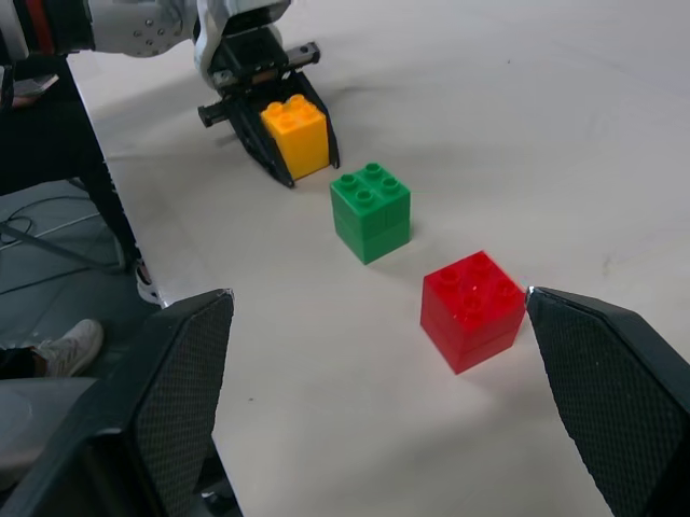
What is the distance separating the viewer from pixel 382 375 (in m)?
0.182

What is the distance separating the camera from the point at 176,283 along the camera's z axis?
0.768 ft

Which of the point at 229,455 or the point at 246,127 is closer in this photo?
the point at 229,455

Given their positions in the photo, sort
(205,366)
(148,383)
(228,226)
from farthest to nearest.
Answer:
(228,226) → (205,366) → (148,383)

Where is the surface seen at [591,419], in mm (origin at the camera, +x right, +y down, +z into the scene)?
(46, 30, 77)

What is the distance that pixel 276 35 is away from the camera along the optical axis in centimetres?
29.2

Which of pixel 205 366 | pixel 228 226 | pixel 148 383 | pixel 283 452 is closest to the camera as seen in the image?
pixel 148 383

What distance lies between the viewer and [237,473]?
0.535 ft

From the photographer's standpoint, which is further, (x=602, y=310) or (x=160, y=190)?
(x=160, y=190)

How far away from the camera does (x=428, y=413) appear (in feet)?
0.553

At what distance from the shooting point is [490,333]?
16.7cm

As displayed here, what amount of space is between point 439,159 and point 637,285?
13.4 centimetres

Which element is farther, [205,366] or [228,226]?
[228,226]

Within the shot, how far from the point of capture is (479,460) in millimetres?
152

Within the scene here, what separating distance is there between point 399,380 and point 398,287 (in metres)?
0.051

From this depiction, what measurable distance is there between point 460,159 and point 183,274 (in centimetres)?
18.4

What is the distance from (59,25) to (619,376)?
0.348m

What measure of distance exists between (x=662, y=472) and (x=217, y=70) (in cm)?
30.5

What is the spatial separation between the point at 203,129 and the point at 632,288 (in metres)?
0.306

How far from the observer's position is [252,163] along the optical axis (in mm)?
300

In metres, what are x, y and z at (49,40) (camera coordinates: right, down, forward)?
(-0.190, -0.142, 0.275)

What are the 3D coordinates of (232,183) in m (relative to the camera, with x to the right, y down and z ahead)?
(-0.073, -0.050, 0.287)

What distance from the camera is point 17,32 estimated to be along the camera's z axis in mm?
264
